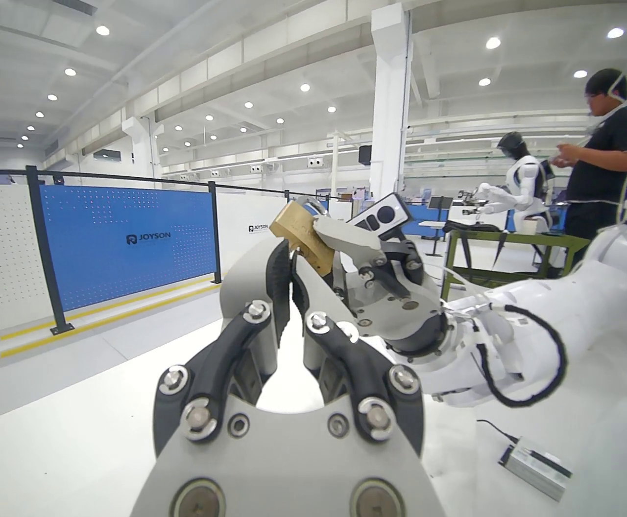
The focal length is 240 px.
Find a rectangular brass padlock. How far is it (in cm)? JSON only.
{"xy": [301, 236], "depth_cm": 14.0}
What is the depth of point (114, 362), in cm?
134.1
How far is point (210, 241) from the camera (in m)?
2.672
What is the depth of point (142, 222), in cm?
204.1
